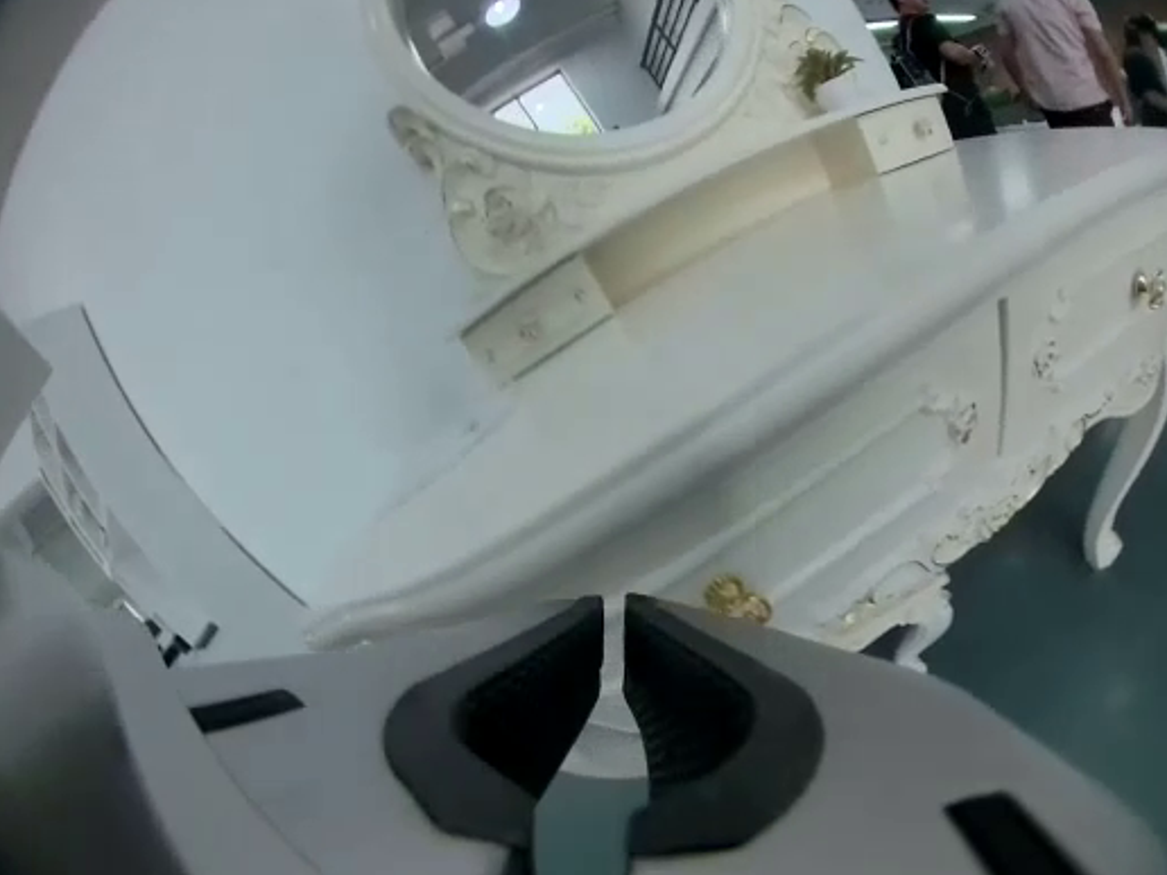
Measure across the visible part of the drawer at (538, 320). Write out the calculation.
Real size ≈ 16.6 cm
Opposite edges: (478, 361), (597, 282)
Size in pixels = √((597 - 478)² + (361 - 282)²) = 143 px
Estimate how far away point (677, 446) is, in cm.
11.4
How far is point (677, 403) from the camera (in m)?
0.14
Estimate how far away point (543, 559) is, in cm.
11.7
